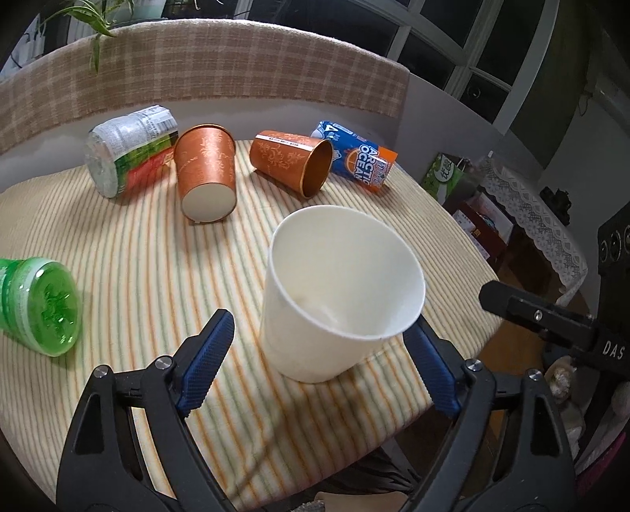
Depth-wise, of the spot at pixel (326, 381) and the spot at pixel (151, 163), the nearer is the spot at pixel (326, 381).
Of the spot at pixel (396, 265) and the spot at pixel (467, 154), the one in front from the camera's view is the spot at pixel (396, 265).
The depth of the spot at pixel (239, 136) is 37.7 cm.
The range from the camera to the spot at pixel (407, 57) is 105.6 cm.
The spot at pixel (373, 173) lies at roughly 30.9 cm from the camera.
